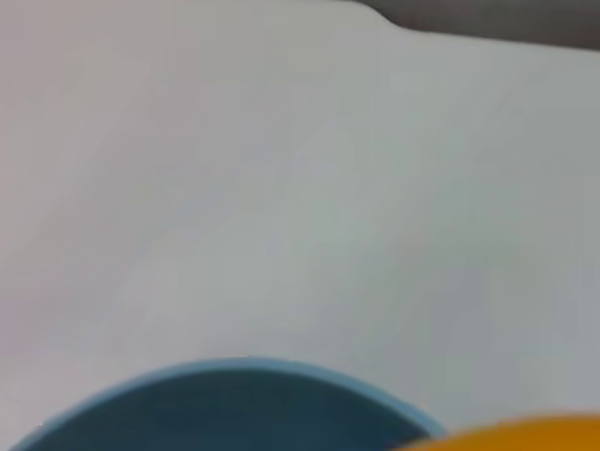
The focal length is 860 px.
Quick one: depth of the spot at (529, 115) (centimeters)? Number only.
46.5
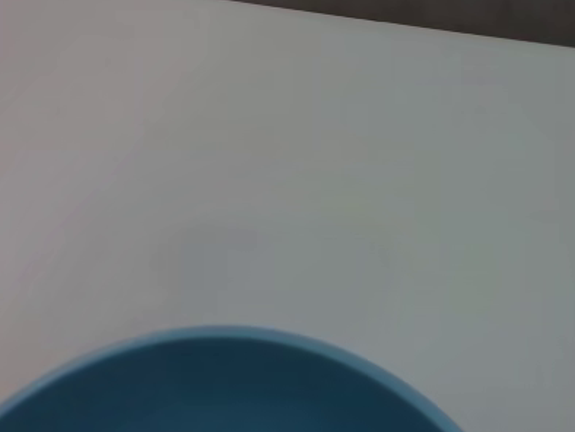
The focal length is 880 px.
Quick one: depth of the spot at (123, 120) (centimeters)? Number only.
47.7
